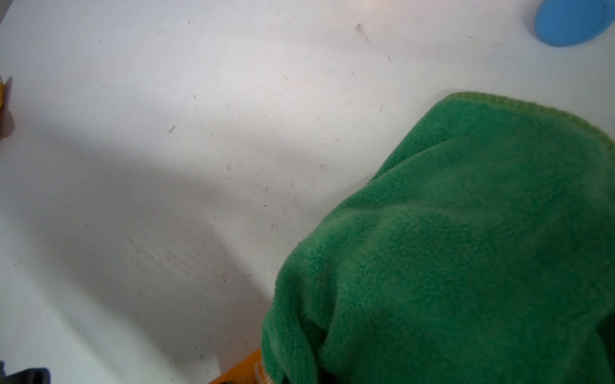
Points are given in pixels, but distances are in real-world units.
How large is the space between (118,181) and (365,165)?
19.2 centimetres

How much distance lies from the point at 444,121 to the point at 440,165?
0.080 feet

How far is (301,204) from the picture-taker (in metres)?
0.13

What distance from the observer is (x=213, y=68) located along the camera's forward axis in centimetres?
16.5

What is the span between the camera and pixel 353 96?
5.10 inches

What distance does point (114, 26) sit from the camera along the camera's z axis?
21.3 cm

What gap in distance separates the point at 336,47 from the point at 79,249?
0.792 ft

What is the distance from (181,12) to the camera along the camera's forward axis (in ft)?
0.62

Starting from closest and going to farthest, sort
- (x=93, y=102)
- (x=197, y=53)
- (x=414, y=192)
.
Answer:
(x=414, y=192) < (x=197, y=53) < (x=93, y=102)

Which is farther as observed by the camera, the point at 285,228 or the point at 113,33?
the point at 113,33

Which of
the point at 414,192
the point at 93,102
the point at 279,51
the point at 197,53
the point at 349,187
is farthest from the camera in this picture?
the point at 93,102

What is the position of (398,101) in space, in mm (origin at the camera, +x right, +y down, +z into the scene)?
(51, -47, 122)

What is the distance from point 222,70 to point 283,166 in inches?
3.53

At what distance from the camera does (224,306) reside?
0.13 meters

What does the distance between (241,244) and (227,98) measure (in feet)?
0.32

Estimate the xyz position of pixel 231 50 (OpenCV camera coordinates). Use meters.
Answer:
(-0.058, -0.099, 0.163)

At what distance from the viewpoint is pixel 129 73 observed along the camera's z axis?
0.19 m

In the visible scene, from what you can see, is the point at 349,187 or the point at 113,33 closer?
the point at 349,187

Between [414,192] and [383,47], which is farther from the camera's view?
[383,47]

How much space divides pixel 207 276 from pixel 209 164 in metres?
0.07

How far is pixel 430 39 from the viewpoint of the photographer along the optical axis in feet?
0.40

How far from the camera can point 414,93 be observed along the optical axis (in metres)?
0.12

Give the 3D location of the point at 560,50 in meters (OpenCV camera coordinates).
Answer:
(0.124, -0.064, 0.105)
